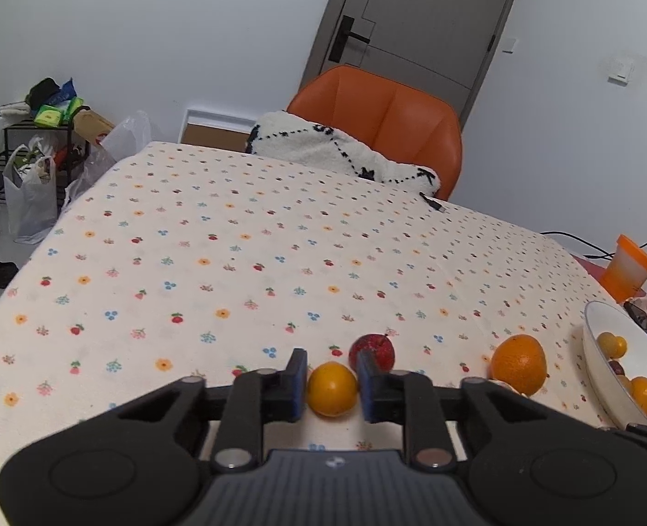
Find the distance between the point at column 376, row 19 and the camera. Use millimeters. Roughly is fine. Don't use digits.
One thousand two hundred ninety-seven millimetres.
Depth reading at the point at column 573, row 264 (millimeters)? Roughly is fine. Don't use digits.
Five hundred two millimetres.
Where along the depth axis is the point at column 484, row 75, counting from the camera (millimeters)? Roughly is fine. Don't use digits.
One thousand four hundred ninety-six millimetres.
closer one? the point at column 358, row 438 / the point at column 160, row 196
The point at column 358, row 438.
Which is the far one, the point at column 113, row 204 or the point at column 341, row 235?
The point at column 341, row 235.
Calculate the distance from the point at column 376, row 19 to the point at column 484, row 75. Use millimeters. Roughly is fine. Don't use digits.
Six hundred fifty-five millimetres.
